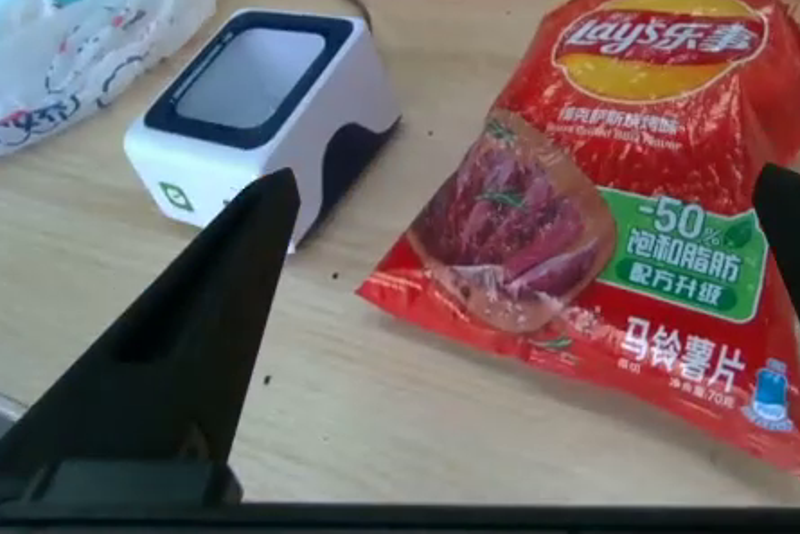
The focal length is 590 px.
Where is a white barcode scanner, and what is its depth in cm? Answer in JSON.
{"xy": [279, 101], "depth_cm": 28.1}
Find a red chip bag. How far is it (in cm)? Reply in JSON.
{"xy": [579, 258], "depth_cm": 20.8}
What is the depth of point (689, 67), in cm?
22.8
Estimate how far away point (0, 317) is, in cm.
30.1
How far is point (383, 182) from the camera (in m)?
0.322
